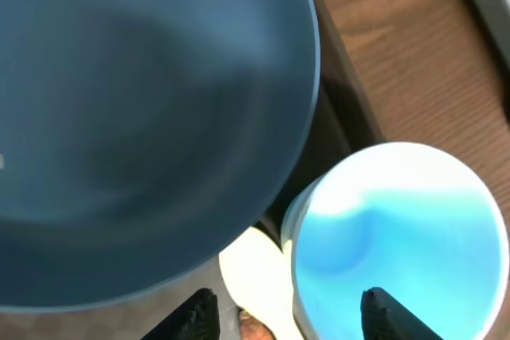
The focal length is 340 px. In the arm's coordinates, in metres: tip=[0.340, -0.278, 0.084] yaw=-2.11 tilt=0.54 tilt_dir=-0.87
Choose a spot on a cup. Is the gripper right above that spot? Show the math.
Cup: pixel (393, 225)
Going straight down, the gripper lands at: (255, 259)
Offset right in the picture ≈ 0.068 m
Offset up in the picture ≈ 0.019 m
Picture right, in the arm's axes = (cos(yaw), sin(yaw)) = (cos(-2.11), sin(-2.11)) = (-0.513, -0.858)
Picture up, in the arm's axes = (-sin(yaw), cos(yaw)) = (0.858, -0.513)
Move = offset right × picture right + offset up × picture up = 0.068 × (-0.513, -0.858) + 0.019 × (0.858, -0.513) = (-0.019, -0.068) m
New position = tip + move = (0.340, -0.278) + (-0.019, -0.068) = (0.321, -0.346) m
Length of the move = √((-0.019)² + (-0.068)²) = 0.071 m
Lined up (within 0.02 m)? 0.071 ≥ 0.02, so no
